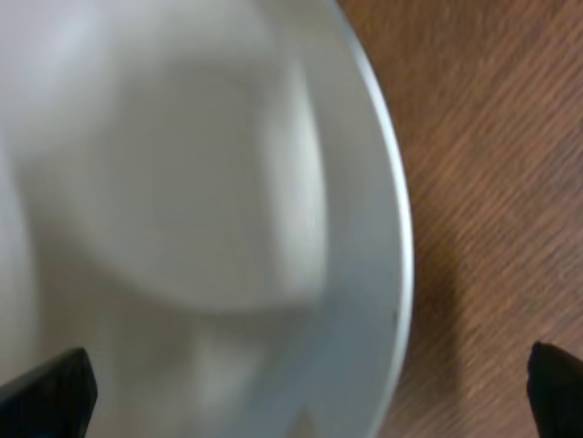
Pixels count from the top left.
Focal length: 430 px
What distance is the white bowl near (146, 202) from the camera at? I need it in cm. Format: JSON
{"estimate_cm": 17.8}
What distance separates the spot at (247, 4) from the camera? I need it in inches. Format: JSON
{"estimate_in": 5.6}
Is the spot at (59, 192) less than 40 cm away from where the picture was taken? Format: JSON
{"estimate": true}
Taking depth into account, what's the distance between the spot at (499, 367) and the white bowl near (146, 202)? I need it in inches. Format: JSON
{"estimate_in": 5.6}
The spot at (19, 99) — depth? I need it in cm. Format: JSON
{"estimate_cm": 17.6}
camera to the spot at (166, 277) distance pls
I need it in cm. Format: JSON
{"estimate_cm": 17.9}
